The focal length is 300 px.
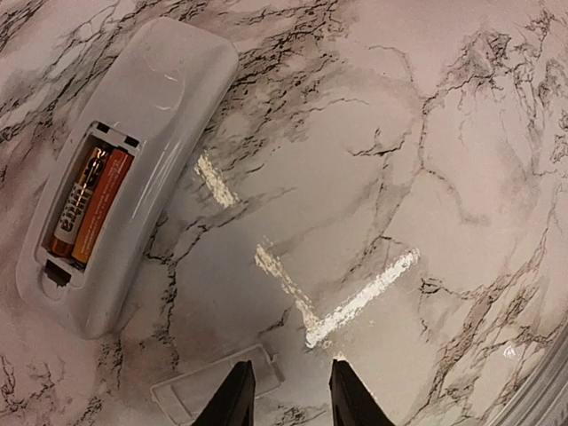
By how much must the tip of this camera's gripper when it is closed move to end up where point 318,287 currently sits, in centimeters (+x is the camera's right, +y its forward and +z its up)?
(1.1, 3.0, 2.4)

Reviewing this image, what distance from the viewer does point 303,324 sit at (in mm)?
122

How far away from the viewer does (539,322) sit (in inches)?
5.96

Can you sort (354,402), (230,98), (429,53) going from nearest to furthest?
(354,402) < (230,98) < (429,53)

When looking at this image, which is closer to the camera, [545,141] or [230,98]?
[230,98]

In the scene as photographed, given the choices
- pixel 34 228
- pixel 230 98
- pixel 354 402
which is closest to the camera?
pixel 354 402

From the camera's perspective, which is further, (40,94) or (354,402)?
(40,94)

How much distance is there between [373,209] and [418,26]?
0.117 metres

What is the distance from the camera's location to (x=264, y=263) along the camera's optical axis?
0.120 meters

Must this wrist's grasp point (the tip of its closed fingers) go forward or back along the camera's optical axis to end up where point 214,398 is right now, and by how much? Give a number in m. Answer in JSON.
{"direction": "back", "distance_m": 0.025}

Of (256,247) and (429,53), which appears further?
(429,53)

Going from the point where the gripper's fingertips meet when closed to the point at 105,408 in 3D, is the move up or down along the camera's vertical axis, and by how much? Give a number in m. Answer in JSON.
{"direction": "down", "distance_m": 0.036}

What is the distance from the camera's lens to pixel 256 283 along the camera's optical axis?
11.9 cm

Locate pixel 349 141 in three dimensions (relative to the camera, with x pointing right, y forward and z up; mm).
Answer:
(26, 128, 34)

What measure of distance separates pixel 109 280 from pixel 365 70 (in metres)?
0.144

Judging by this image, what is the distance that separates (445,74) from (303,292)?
142mm

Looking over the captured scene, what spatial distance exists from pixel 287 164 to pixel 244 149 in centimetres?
1.9

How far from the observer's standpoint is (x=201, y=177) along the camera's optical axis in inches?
4.59

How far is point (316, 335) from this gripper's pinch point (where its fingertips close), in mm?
31

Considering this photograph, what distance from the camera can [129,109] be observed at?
0.092m

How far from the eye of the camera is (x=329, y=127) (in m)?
0.127

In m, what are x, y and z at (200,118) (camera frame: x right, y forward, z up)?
(-0.033, 0.102, 0.037)

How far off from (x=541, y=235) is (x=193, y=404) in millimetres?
229

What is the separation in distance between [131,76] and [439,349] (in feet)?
0.619

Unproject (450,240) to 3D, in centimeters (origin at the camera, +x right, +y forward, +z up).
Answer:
(8.1, 13.7, -1.0)

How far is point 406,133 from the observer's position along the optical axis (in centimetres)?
13.4

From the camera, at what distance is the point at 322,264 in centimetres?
12.4
